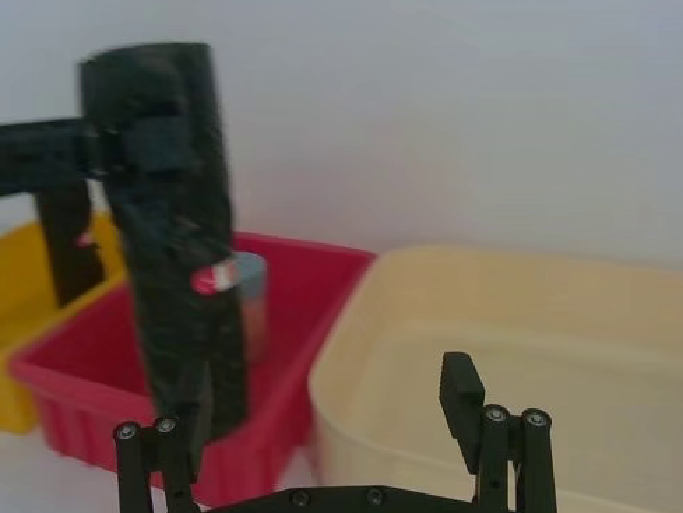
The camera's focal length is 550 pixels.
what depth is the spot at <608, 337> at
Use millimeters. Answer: ~420 mm.
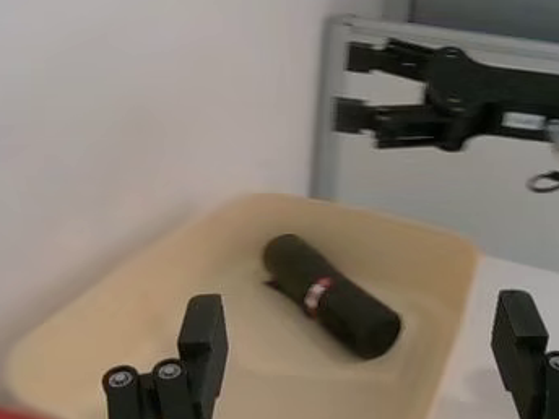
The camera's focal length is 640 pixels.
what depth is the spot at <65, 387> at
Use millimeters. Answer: ~450 mm.
